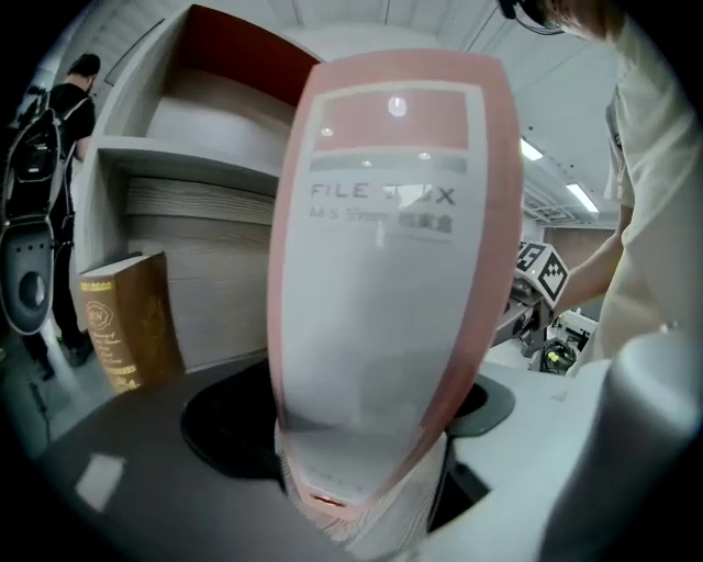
Query: What distance is the spot at <214, 256> from the camera at in millimetres?
Result: 236 mm
Query: The spot at <307, 344> and the spot at <253, 210>: which is further from the camera?
Result: The spot at <253, 210>
Query: Going by depth from the camera, is the spot at <218, 175> the nearer one relative to the spot at <248, 191>? (yes/no)
Result: Yes
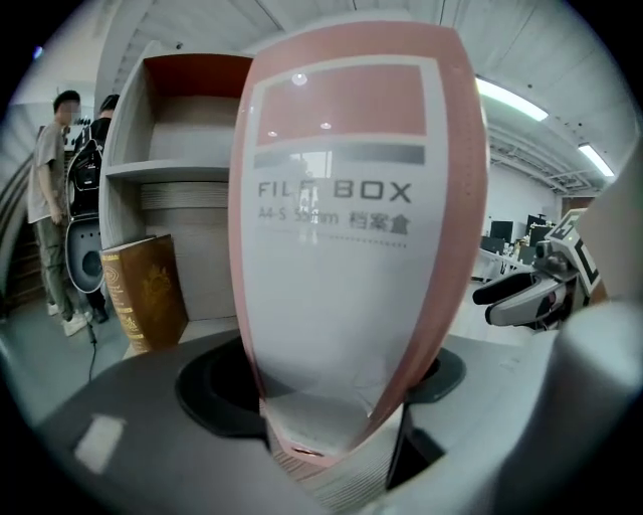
Query: What distance is the spot at <196, 203> from the camera at in millimetres?
Result: 253 mm
Query: The spot at <192, 259> and the spot at <234, 324>: which is further from the camera?
Result: The spot at <234, 324>
Query: Going by depth from the camera, is the spot at <202, 290> the nearer one relative to the spot at <213, 170>? (yes/no)
Result: No
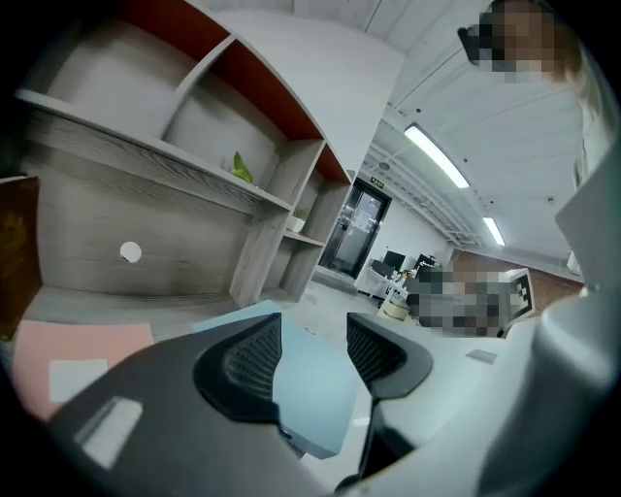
Query: What distance is the spot at <180, 209> from the camera at in millimetres?
Result: 261 mm
Query: The spot at <339, 360> and the spot at <343, 309>: which is further from the camera?
Result: The spot at <343, 309>
Query: Going by depth from the camera, is the spot at <281, 362> the nearer one relative to the spot at <301, 308>? (yes/no)
Result: Yes
